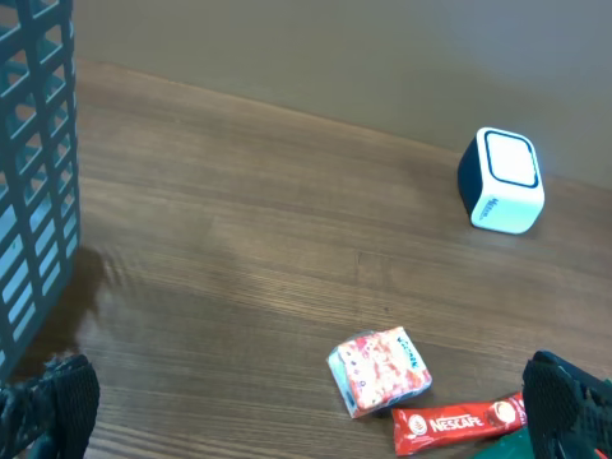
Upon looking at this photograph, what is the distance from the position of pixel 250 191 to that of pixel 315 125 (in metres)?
0.200

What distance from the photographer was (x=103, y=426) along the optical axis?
0.285 metres

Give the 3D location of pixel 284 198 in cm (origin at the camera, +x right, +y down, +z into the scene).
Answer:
(-2.5, -3.8, 49.9)

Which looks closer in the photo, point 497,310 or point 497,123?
point 497,310

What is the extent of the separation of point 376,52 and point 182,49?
0.283m

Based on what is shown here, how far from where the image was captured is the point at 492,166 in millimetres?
527

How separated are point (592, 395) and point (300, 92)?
2.029ft

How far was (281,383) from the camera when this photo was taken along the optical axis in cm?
33.6

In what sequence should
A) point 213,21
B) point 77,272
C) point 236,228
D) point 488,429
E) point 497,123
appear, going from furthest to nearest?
point 497,123 → point 213,21 → point 236,228 → point 77,272 → point 488,429

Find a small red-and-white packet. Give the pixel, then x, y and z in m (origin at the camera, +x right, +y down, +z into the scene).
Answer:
(379, 371), at (0.059, 0.113, 0.329)

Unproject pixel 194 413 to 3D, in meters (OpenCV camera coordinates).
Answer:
(-0.082, 0.136, 0.304)

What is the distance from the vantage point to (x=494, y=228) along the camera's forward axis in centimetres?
54.7

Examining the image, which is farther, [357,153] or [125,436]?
[357,153]

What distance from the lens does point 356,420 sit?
1.073ft

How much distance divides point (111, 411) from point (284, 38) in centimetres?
50.7

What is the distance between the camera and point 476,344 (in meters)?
0.407

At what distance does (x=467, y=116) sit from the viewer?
0.642 m

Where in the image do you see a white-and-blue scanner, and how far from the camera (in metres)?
(502,181), 0.517 metres

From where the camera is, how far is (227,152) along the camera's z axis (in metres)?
0.538
